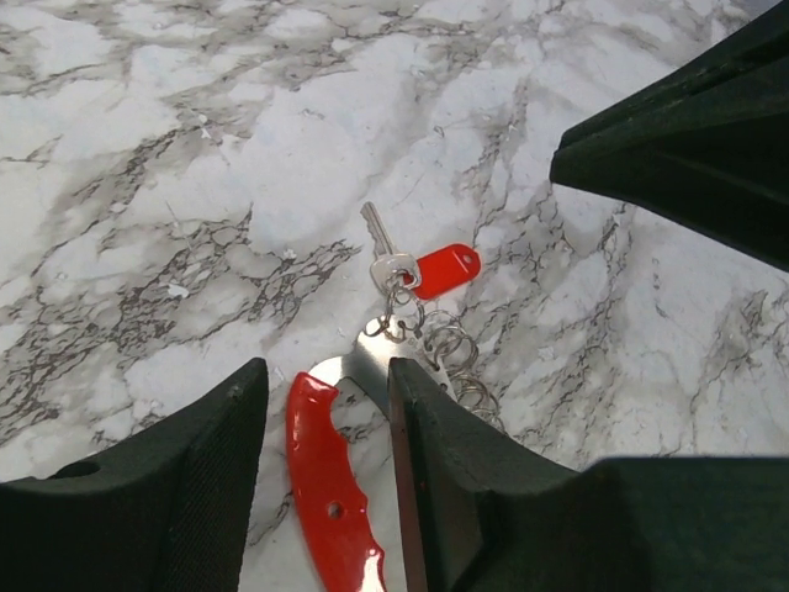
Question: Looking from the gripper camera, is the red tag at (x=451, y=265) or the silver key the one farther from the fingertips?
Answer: the red tag

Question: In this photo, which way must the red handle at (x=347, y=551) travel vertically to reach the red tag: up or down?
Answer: up

